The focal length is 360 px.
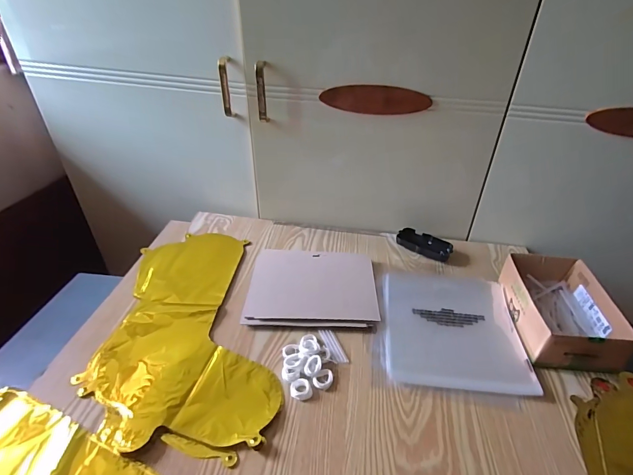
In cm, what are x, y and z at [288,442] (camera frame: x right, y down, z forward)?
(-3.1, 23.9, 42.0)

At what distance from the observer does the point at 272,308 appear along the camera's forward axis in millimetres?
576

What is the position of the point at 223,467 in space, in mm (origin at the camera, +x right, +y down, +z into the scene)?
(-101, 252, 399)

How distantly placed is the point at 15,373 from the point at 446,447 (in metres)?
0.60

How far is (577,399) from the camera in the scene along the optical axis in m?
0.46

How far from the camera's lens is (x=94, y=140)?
0.87 meters

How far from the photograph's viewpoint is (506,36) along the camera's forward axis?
22.70 inches

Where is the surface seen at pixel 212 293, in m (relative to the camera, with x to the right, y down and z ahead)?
(-0.171, 0.094, 0.610)

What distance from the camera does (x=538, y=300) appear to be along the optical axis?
584mm

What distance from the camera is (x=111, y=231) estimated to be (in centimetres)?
99.2

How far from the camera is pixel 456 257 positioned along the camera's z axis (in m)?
0.70

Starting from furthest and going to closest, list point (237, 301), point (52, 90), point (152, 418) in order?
1. point (52, 90)
2. point (237, 301)
3. point (152, 418)

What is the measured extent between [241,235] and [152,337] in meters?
0.28

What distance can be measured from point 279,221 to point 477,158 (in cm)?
43.1

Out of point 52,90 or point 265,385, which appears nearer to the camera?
point 265,385

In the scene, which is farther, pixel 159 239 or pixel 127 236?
pixel 127 236

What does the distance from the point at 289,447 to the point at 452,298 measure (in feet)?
1.18

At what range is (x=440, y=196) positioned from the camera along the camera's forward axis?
2.416 feet

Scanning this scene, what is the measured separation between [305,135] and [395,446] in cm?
54.0

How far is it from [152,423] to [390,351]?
1.040 ft

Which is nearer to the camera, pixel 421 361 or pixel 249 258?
pixel 421 361

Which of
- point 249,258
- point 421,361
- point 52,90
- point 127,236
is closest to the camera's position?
point 421,361

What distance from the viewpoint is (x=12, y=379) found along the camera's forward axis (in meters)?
0.54
